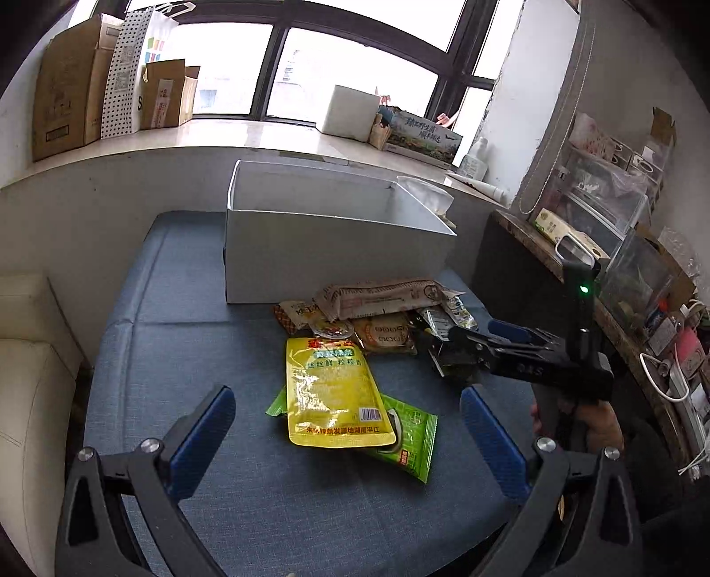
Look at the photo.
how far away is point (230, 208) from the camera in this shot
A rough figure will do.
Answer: Estimated at 9 inches.
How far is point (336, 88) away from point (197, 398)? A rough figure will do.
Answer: I'd say 35 inches.
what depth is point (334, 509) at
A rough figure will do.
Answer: Somewhere near 7 inches.
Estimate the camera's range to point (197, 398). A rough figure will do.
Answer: About 8 inches.
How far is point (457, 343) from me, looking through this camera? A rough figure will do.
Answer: Close to 10 inches.
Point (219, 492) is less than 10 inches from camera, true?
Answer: yes
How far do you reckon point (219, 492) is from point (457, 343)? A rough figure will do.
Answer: Estimated: 10 inches.
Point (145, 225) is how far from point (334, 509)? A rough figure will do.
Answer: They're about 23 inches apart.
